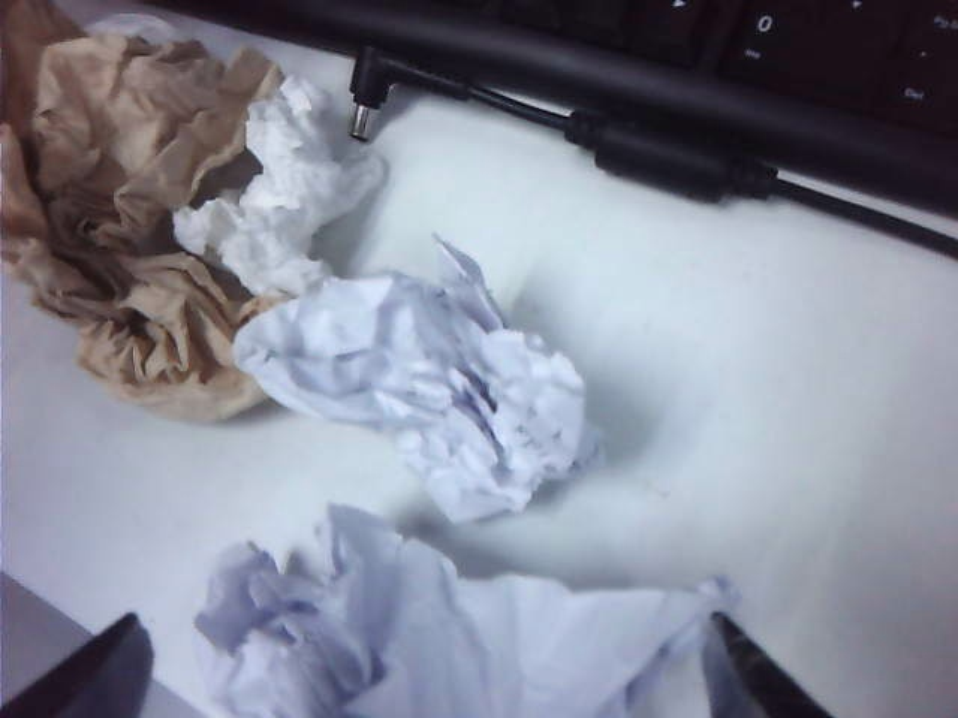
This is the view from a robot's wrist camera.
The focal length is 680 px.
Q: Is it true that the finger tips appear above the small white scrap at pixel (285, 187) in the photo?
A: No.
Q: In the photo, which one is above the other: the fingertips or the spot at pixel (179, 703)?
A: The fingertips.
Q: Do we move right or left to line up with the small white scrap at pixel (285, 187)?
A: Left.
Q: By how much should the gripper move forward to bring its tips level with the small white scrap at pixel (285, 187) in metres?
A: About 0.124 m.
